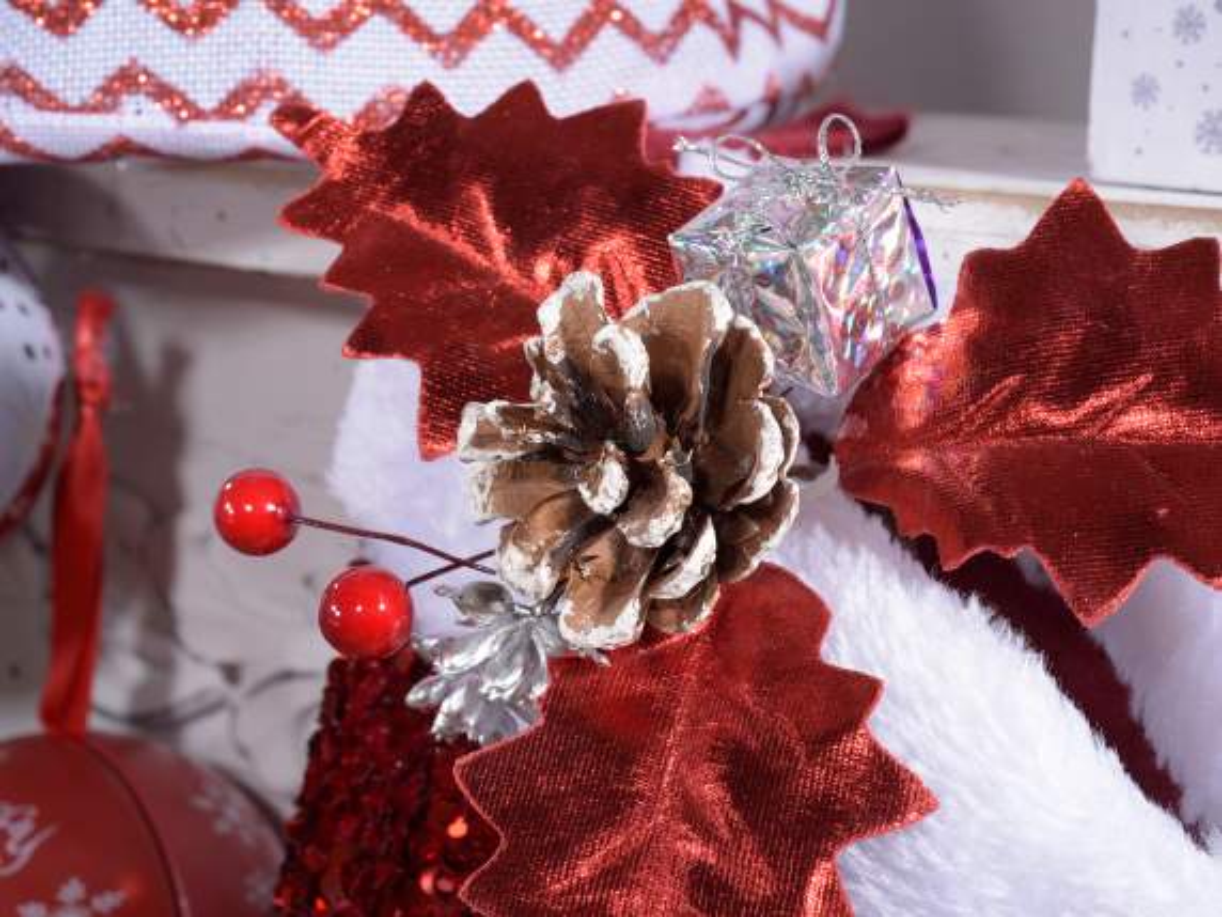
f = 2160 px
**Question:** I'd like to know which is nearer the camera: the pine cone at column 635, row 460 or the red velvet leaf at column 486, row 229.
**Answer:** the pine cone

**Question:** In this image, which is closer: pixel column 686, row 558 or pixel column 721, row 88?
**Answer:** pixel column 686, row 558

**Question:** Say the depth of the red bauble at column 366, row 614.
**Answer:** approximately 256 mm

**Question:** Where along the depth axis is the silver glitter gift box ornament, counting from the camera?
**Answer:** approximately 251 mm

